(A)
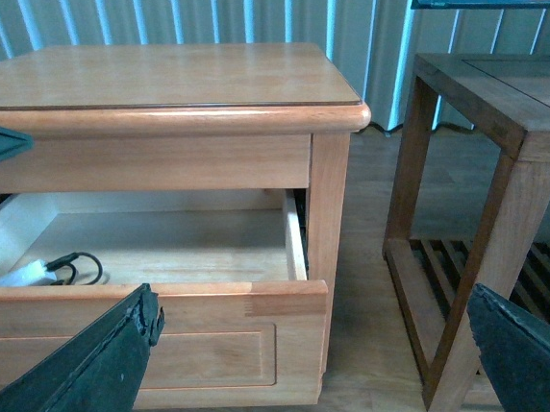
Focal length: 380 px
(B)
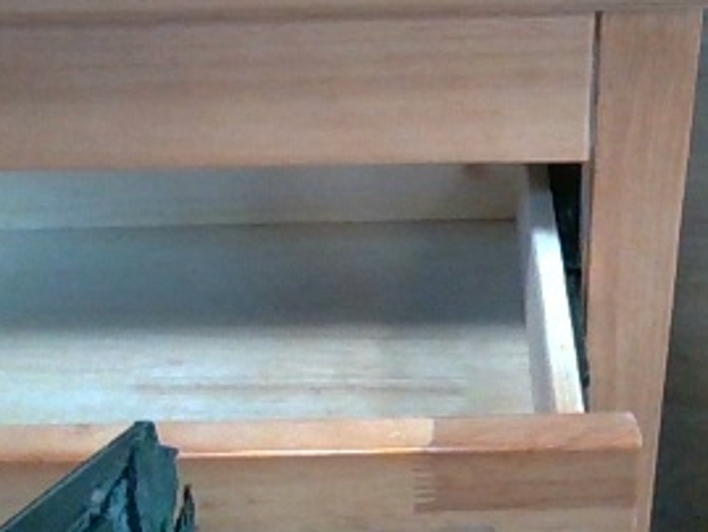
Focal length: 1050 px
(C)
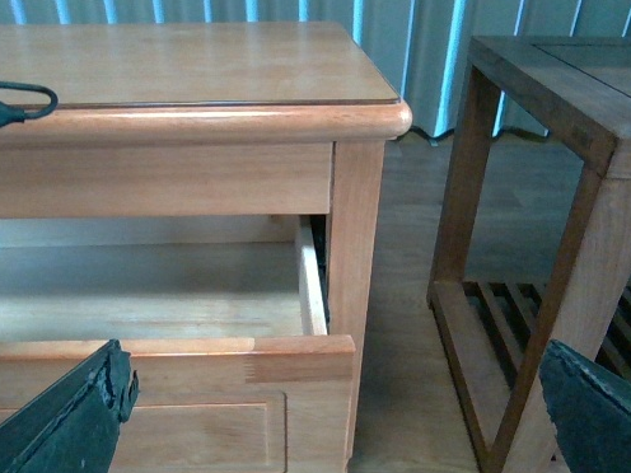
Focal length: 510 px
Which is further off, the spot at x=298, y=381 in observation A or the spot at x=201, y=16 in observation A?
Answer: The spot at x=201, y=16 in observation A
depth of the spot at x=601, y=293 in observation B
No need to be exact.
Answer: 43 centimetres
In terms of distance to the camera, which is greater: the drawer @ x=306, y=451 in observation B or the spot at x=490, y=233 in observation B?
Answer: The spot at x=490, y=233 in observation B
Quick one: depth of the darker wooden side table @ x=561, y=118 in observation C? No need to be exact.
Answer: 46 centimetres
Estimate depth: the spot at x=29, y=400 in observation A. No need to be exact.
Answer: 6 centimetres
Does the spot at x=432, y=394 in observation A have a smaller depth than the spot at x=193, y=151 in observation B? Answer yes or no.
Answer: No
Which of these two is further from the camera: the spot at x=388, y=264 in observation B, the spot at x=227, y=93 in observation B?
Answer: The spot at x=388, y=264 in observation B
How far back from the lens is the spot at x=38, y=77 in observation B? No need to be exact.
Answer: 39 centimetres
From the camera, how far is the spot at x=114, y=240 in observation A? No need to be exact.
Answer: 51 centimetres
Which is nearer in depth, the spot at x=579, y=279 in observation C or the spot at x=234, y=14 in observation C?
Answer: The spot at x=579, y=279 in observation C
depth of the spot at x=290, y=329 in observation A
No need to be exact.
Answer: 30 centimetres
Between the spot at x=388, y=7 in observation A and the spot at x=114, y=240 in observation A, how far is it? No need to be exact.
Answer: 139 centimetres
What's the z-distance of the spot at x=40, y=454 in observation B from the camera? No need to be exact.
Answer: 30 centimetres
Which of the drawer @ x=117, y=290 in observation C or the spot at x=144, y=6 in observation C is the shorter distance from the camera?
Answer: The drawer @ x=117, y=290 in observation C
